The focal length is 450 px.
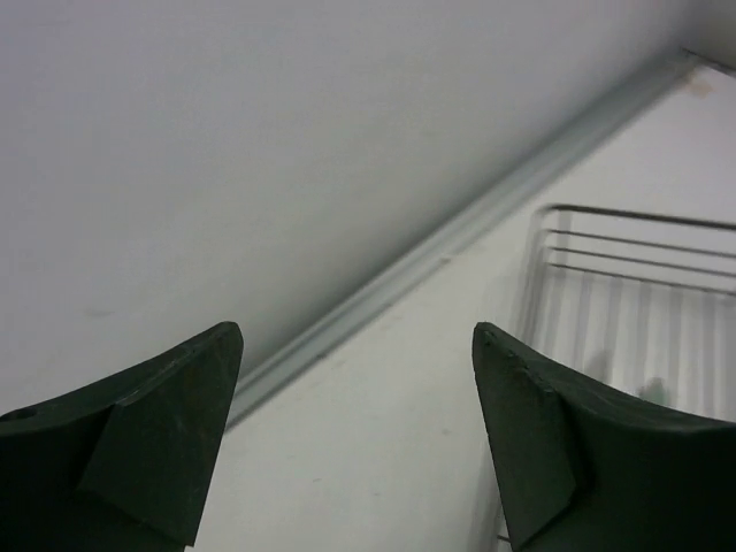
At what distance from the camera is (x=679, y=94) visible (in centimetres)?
63.4

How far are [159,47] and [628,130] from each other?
0.597m

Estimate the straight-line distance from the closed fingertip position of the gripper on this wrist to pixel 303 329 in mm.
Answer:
474

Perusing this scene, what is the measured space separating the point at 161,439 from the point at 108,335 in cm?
41.2

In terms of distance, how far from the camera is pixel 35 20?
0.265m

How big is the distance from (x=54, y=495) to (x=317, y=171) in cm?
42.3

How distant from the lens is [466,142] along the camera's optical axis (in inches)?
22.24

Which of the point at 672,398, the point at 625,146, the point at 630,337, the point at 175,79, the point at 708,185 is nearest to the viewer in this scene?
the point at 175,79

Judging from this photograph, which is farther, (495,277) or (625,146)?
(625,146)

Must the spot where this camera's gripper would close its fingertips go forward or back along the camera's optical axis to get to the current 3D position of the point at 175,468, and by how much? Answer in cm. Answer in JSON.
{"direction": "back", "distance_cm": 4.9}

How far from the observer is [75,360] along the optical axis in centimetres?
44.1

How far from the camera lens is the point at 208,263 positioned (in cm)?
45.9

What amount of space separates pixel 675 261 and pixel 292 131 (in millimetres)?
453

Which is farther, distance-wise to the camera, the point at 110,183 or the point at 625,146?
the point at 625,146

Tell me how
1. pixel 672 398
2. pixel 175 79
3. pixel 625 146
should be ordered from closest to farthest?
pixel 175 79 < pixel 672 398 < pixel 625 146

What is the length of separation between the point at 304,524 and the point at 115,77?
1.470 feet

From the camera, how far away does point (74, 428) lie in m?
0.067

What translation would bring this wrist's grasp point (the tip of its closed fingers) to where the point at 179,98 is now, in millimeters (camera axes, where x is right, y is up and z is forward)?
(-139, 156, 189)

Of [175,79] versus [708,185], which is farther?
[708,185]

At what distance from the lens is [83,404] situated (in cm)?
8.0

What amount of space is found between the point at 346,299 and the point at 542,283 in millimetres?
254

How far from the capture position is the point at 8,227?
0.329 meters

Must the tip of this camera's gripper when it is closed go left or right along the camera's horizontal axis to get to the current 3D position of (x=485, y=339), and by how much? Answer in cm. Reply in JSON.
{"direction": "right", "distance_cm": 4.0}

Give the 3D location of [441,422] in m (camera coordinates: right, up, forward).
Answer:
(0.077, -0.155, 0.495)

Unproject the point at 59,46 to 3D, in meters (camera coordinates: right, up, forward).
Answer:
(-0.196, 0.148, 0.279)

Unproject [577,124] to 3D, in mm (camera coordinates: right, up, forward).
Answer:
(308, 234, 664)

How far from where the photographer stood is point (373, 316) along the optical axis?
22.92 inches
